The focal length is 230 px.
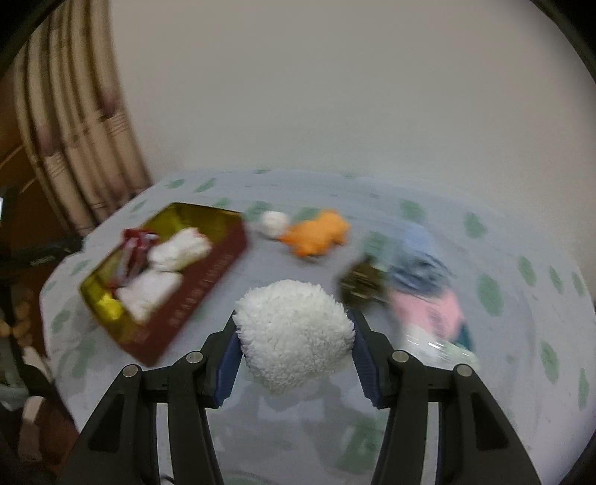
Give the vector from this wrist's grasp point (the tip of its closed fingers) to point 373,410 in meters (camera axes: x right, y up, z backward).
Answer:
(0.064, -0.100, -0.028)

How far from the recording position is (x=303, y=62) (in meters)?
0.322

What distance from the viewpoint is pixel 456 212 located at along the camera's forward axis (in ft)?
1.136

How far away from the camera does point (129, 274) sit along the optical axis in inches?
9.81

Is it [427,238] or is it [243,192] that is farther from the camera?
[243,192]

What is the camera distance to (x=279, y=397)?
0.175 meters

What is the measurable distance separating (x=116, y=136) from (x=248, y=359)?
3.181ft

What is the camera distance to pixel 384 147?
37.9 centimetres

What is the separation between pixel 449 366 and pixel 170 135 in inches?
33.31

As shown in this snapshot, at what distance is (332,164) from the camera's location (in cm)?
45.3

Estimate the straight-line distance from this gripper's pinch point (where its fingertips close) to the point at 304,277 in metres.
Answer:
0.153

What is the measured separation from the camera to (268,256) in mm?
315

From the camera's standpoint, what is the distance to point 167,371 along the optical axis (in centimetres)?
6.8

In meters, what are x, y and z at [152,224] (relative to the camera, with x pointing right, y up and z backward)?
(-0.252, 0.049, -0.338)

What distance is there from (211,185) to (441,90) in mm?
530

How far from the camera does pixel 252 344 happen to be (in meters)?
0.089

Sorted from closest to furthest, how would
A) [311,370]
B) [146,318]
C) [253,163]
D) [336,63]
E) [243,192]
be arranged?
[311,370] → [146,318] → [336,63] → [243,192] → [253,163]

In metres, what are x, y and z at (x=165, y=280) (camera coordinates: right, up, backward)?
(-0.167, -0.034, -0.254)

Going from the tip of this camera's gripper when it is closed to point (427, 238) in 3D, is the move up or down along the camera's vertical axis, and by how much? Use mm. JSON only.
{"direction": "up", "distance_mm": 55}

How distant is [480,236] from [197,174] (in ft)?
2.258

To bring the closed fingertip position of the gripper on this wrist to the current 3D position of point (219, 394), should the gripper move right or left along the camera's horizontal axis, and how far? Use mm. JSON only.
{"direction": "left", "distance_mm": 27}

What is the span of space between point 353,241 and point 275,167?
0.301 m

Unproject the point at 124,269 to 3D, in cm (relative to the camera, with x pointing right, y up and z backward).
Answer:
(-23.6, -2.3, -24.9)

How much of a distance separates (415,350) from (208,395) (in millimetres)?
180

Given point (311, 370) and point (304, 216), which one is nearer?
point (311, 370)

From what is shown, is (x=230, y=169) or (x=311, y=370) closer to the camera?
(x=311, y=370)

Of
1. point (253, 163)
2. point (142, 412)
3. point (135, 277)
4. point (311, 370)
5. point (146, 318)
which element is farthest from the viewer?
point (253, 163)
